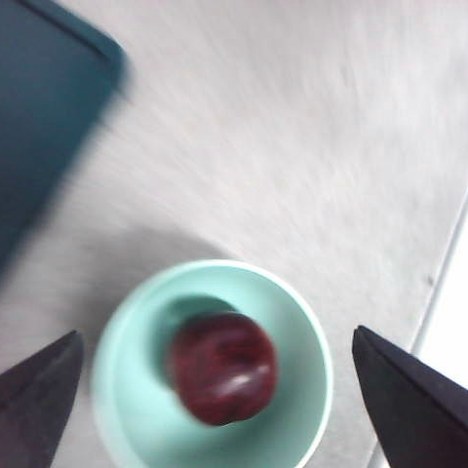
Question: Do you see a plum anywhere?
Answer: Yes.

Question: Point to the bowl.
Answer: (123, 364)

